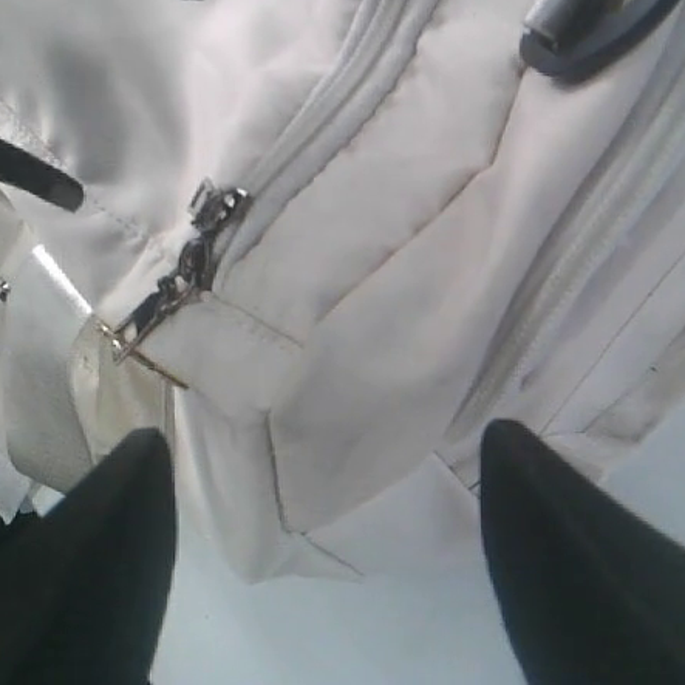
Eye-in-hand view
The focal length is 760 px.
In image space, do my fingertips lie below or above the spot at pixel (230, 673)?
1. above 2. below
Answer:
1. above
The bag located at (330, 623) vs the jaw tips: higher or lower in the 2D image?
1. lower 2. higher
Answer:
1. lower
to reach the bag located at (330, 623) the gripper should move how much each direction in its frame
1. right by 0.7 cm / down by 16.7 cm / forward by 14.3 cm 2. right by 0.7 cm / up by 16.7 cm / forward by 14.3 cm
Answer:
1. right by 0.7 cm / down by 16.7 cm / forward by 14.3 cm
